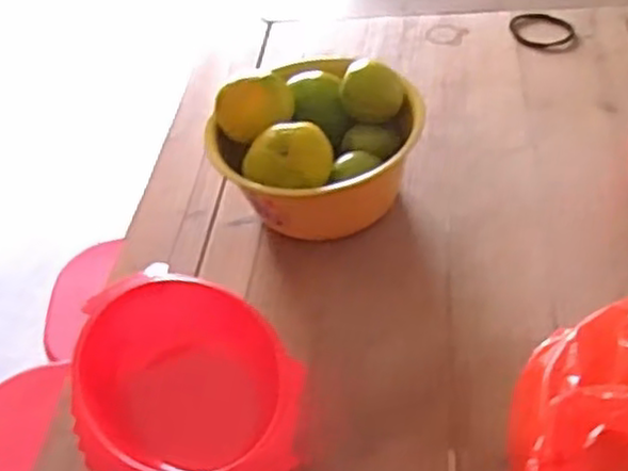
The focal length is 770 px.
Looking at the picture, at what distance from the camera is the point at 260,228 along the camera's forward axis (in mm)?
706

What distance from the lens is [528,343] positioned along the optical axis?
0.57 metres

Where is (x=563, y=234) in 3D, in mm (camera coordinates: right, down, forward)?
(210, 0, 640)

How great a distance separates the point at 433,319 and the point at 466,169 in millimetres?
179

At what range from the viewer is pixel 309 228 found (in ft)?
2.14

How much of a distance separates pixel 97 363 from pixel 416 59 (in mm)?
493

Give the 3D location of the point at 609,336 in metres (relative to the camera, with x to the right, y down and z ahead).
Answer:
(0.196, 0.067, 0.503)

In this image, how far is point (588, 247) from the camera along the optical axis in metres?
0.62

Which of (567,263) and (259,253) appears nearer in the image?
(567,263)

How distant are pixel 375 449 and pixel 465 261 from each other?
18.3cm

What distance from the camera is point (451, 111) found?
78.5 cm

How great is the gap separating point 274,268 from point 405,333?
13.7cm

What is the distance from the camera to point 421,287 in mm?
626

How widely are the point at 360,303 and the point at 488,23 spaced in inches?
16.90

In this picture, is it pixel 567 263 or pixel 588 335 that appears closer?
pixel 588 335

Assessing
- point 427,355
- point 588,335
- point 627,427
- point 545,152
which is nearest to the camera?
point 627,427

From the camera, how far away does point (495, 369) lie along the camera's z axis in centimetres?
55.8

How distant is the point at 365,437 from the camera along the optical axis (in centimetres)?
54.0

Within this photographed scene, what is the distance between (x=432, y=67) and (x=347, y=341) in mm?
382

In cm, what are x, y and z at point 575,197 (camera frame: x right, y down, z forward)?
(23.0, -3.3, 67.0)

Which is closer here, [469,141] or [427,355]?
[427,355]

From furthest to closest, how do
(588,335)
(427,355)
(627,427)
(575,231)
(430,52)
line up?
(430,52)
(575,231)
(427,355)
(588,335)
(627,427)

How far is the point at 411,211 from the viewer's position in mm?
688
